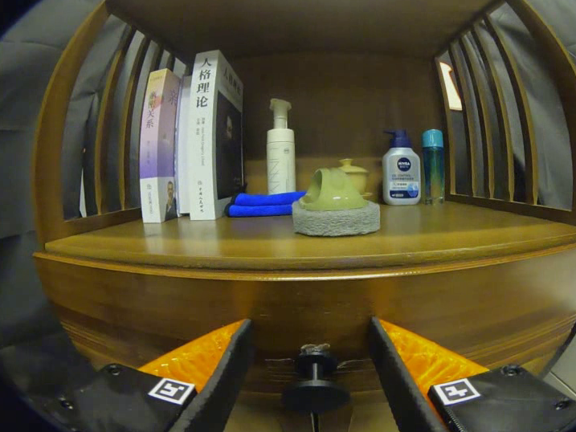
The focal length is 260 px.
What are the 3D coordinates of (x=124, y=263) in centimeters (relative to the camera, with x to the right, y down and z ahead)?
(-11.8, 3.7, 15.8)

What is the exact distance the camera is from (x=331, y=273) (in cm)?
13.9

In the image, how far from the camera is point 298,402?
0.10m

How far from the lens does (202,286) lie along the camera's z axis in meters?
0.14

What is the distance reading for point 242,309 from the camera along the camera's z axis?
0.463 feet

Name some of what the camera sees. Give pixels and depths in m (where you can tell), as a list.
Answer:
- drawer knob (315, 381)
- countertop (247, 243): 0.188 m

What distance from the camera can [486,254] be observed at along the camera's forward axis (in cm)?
13.2

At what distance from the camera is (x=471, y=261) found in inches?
5.15

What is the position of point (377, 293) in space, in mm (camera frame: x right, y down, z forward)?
(48, 49, 132)

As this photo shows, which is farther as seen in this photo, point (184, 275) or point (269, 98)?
point (269, 98)

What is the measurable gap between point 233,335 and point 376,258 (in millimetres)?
92

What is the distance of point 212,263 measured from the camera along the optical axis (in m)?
0.15

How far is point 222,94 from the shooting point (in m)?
0.33

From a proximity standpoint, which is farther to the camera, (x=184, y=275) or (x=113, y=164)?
(x=113, y=164)

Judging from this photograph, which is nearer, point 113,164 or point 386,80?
point 113,164

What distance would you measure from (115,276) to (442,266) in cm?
21.0

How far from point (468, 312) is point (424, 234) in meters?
0.08

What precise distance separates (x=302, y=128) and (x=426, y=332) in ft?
1.46
